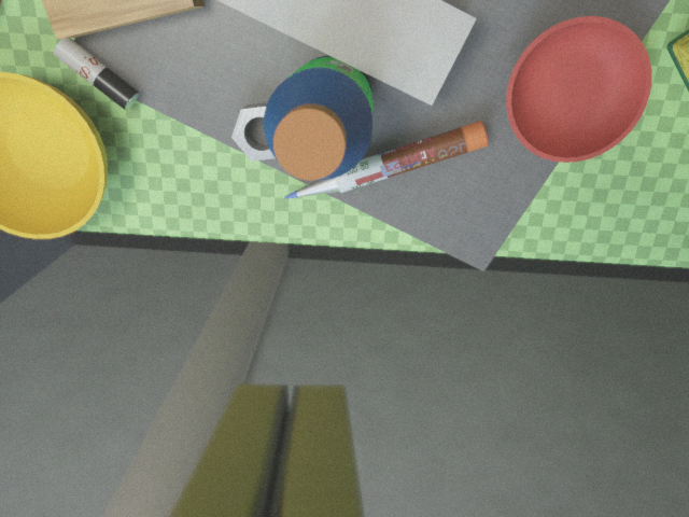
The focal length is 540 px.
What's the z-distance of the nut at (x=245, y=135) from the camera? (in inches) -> 13.4 in.
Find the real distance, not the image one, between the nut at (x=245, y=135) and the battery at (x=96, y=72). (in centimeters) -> 9.5 cm.
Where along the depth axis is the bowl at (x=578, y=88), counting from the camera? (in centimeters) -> 32.8 cm.
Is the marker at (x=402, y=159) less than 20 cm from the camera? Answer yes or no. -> No.
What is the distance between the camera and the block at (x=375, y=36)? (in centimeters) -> 28.8 cm.
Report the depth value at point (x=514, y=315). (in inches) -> 40.3 in.
